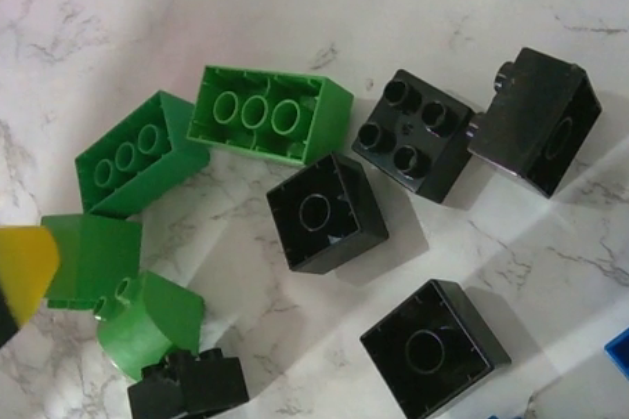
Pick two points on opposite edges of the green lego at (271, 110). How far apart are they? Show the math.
Actual size: about 3.3 cm
Endpoints: (262, 158), (280, 72)
Size in pixels = sqrt((280 - 262)^2 + (158 - 72)^2) = 88 px
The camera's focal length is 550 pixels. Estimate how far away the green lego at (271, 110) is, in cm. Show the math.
Distance = focal length * actual size / size in pixels = 550 * 3.3 / 88 = 20.6 cm
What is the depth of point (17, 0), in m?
0.35
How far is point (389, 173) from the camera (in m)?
0.18
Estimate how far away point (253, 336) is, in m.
0.22
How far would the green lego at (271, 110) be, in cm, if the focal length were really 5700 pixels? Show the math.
Distance = focal length * actual size / size in pixels = 5700 * 3.3 / 88 = 213.8 cm
